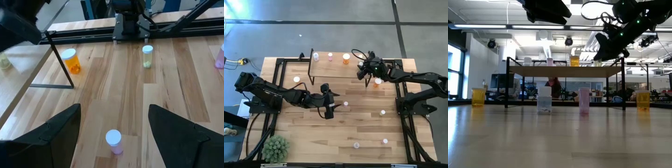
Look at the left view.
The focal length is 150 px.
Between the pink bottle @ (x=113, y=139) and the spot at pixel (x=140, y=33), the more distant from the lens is the spot at pixel (x=140, y=33).
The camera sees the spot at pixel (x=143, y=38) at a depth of 50.0 centimetres.
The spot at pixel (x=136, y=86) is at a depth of 39.4 centimetres.
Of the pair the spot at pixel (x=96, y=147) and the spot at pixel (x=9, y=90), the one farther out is the spot at pixel (x=96, y=147).
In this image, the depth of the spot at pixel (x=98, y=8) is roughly 183.2 centimetres.
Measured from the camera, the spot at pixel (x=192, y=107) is 33.2 centimetres away.
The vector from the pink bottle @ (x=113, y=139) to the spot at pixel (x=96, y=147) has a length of 7.4 centimetres.
